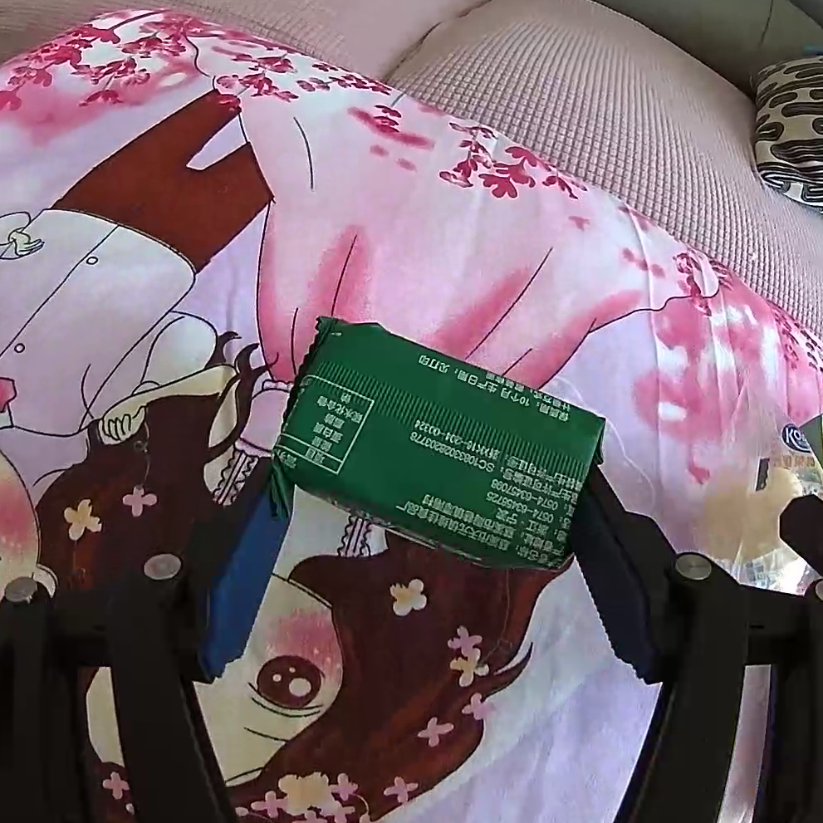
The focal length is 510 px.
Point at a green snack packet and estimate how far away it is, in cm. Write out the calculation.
Position in the image: (458, 456)
Endpoints: (291, 400), (580, 490)
Span in pixels = sqrt((580 - 291)**2 + (490 - 400)**2) = 303 px
Actual span ~ 6.5 cm
Depth = focal length * actual span / span in pixels = 510 * 6.5 / 303 = 10.9 cm
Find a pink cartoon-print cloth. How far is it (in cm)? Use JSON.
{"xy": [71, 295], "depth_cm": 15.4}
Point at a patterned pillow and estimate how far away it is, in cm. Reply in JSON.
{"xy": [814, 126], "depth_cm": 37.8}
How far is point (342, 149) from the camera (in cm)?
24.7
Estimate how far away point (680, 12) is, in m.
0.62
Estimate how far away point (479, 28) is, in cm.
44.0
